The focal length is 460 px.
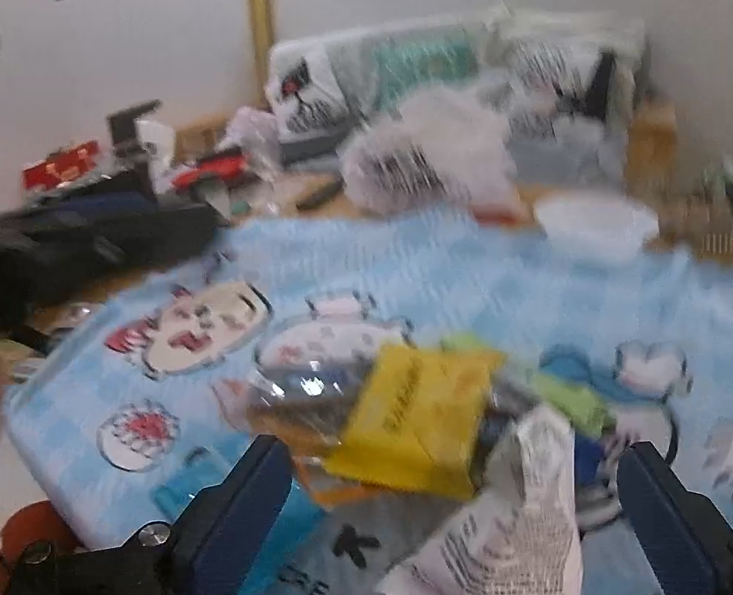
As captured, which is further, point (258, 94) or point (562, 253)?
point (258, 94)

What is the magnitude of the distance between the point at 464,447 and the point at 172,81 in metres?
2.193

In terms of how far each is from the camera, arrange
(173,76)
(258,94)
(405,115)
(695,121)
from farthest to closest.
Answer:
(258,94)
(173,76)
(695,121)
(405,115)

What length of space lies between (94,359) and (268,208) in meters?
0.405

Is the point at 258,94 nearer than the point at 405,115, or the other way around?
the point at 405,115

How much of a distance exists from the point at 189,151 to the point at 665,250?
1.955m

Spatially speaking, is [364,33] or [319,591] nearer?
[319,591]

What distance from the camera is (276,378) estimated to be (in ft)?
1.087

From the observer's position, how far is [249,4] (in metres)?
2.081

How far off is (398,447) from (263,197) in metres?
0.662

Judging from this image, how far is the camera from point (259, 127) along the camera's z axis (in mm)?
1947

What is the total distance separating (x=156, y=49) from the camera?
1725mm

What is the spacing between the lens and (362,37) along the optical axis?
5.937 ft

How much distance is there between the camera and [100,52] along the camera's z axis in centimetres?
148.7

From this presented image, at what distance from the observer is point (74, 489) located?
28.1 centimetres

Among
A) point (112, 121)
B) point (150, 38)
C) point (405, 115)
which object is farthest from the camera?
point (150, 38)

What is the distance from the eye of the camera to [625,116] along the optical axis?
1.315 m

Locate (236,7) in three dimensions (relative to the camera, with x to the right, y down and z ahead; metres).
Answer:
(-0.758, -1.521, 2.021)

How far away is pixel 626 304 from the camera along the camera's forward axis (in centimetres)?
37.9

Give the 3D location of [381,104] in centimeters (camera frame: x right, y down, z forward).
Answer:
(3.9, -79.8, 178.9)

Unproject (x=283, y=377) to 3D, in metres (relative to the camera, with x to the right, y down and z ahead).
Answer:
(-0.062, 0.057, 0.330)

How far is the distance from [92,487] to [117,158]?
58.8 centimetres

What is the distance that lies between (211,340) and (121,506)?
19.7cm
